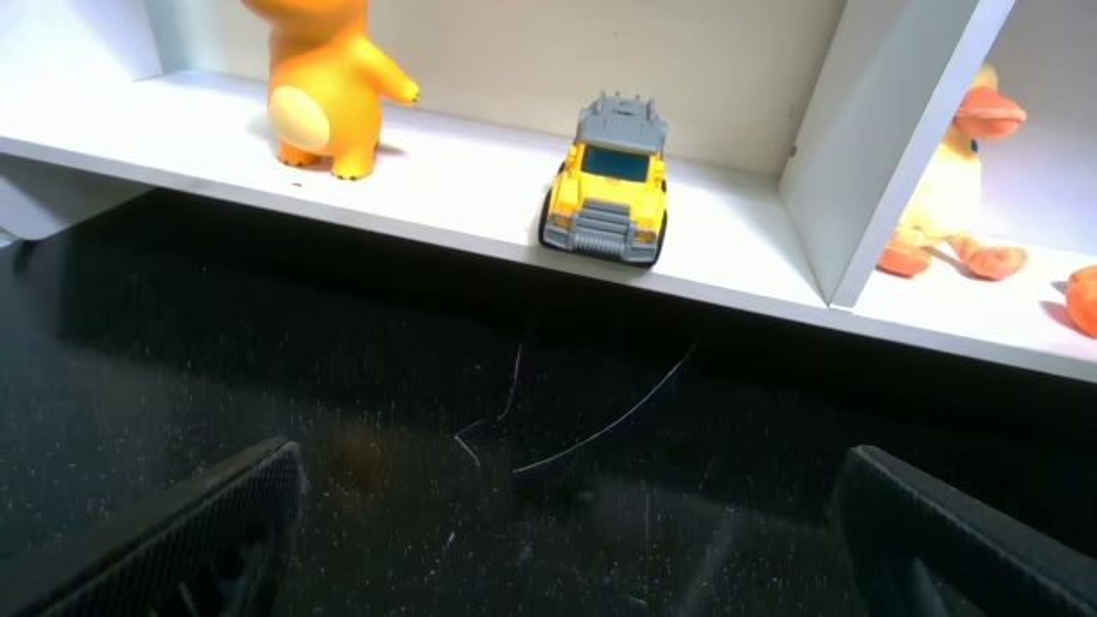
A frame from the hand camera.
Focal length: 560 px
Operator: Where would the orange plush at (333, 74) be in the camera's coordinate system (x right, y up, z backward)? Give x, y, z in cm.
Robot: (-11.2, 13.0, -30.6)
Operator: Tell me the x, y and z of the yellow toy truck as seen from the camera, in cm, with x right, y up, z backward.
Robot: (3.2, 4.5, -26.3)
